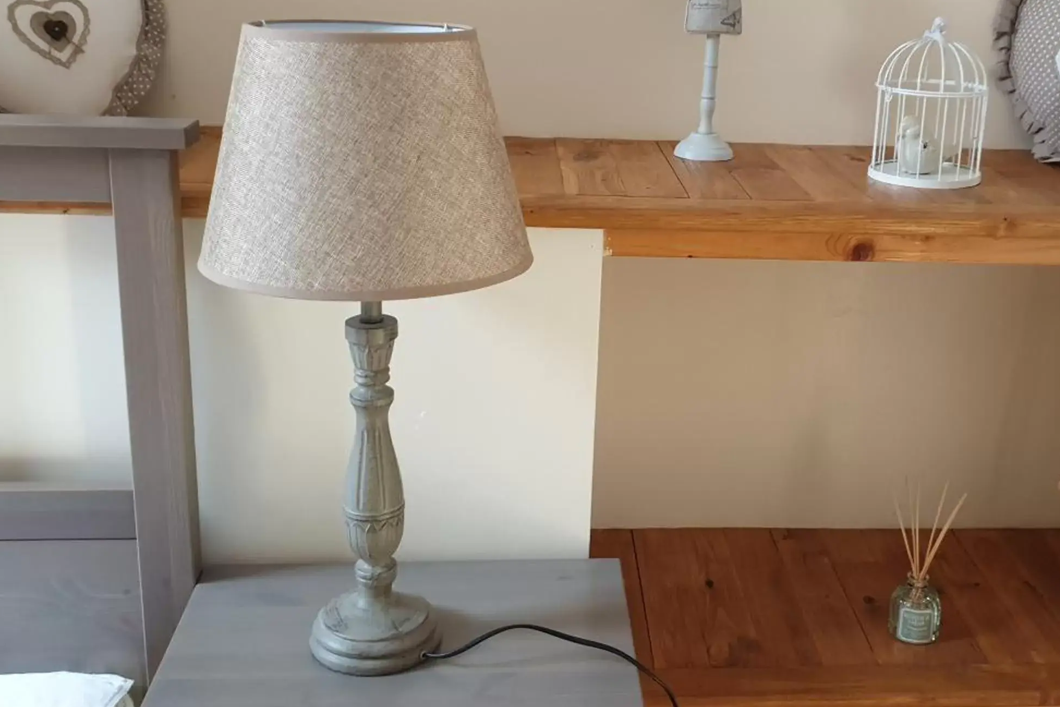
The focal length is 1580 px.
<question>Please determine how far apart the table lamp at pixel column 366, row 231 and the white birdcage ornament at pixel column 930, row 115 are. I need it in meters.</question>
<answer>0.959 meters</answer>
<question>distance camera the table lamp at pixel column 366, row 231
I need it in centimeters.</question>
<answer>129.0 centimeters</answer>
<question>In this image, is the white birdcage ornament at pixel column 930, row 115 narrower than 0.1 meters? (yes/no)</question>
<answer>no</answer>
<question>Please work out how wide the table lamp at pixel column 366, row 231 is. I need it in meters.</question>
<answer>0.266 meters</answer>
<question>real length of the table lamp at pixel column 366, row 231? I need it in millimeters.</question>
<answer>532 millimeters</answer>
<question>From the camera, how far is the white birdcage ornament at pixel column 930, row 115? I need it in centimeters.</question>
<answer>202.5 centimeters</answer>
